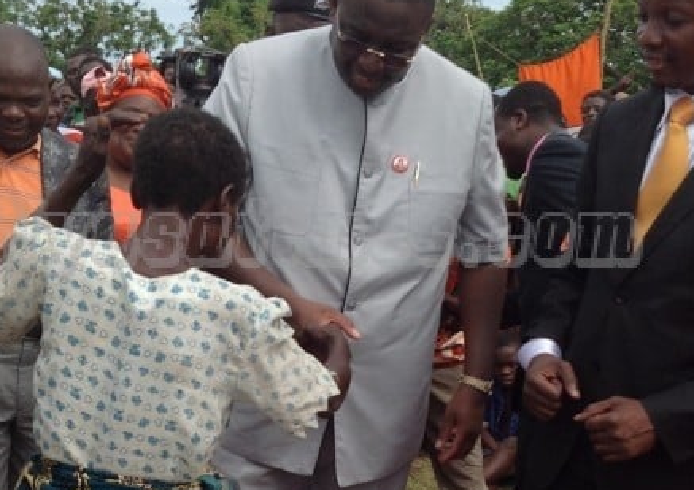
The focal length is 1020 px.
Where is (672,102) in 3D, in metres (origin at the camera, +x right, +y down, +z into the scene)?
(0.80, -0.35, 2.53)

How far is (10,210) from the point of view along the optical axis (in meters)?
3.02

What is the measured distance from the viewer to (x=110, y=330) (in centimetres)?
204

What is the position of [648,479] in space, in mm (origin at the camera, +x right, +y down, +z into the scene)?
(711, 554, 2431)

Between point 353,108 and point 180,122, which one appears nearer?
point 180,122

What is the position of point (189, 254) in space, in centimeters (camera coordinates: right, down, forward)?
(-33, 2, 211)

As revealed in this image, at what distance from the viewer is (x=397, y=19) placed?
2.42 meters

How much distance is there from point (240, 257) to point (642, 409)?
1015mm

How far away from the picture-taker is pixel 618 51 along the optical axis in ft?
81.6

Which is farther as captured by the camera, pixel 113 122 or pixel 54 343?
pixel 113 122

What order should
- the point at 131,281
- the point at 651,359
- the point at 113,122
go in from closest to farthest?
1. the point at 131,281
2. the point at 651,359
3. the point at 113,122

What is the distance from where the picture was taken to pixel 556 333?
2732 mm

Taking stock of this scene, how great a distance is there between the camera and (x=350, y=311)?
8.60 feet

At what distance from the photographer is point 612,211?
2.57 metres

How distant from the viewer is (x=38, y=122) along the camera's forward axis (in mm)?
3079

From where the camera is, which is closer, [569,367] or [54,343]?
[54,343]

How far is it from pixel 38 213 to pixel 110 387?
70 cm

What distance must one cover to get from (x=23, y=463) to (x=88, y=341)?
3.84ft

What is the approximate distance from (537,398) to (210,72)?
3.37m

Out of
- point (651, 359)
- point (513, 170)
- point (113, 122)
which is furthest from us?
point (513, 170)

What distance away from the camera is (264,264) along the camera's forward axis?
8.61 feet

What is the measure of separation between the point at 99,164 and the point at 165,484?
0.84m

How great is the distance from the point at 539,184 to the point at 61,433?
222 cm
